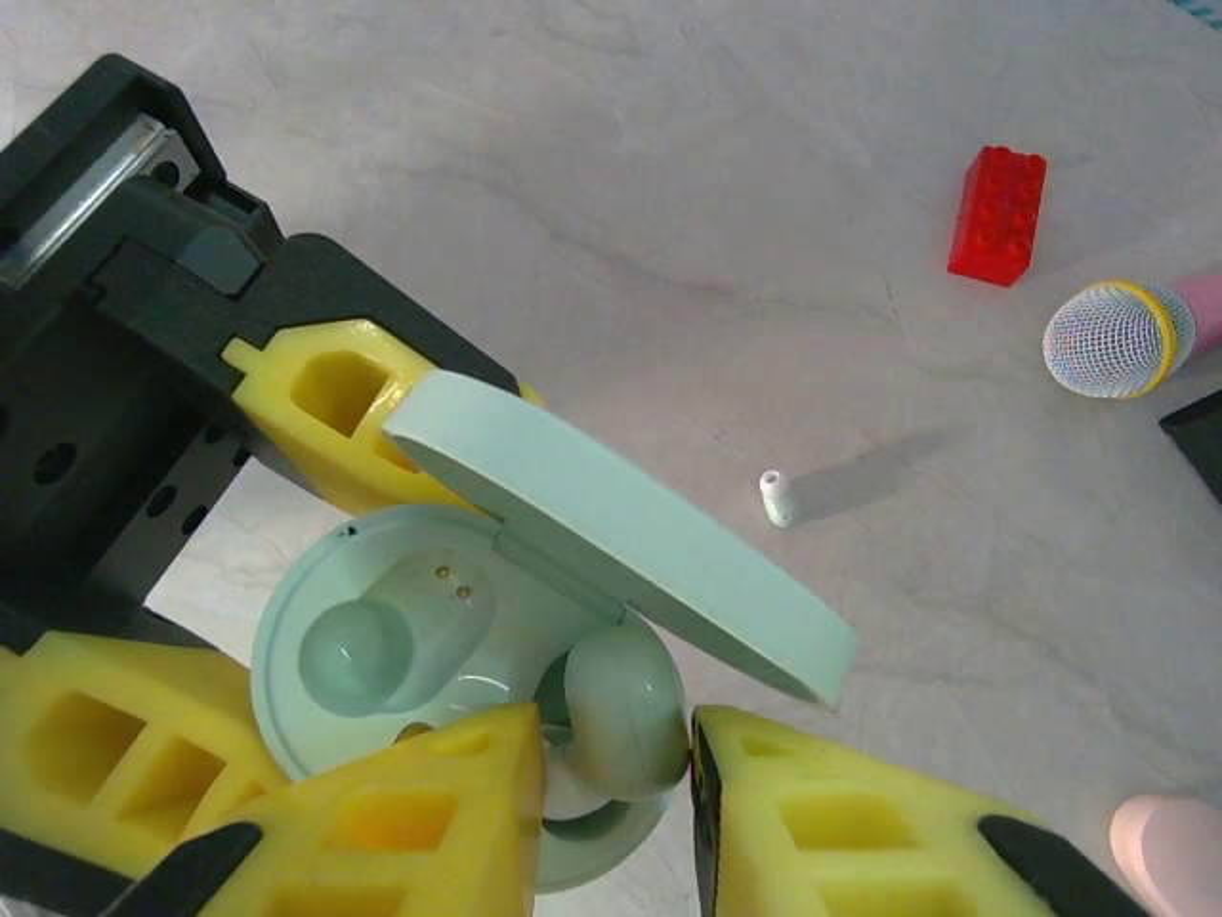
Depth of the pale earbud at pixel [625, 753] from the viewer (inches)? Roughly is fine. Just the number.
3
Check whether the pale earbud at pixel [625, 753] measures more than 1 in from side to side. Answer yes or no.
No
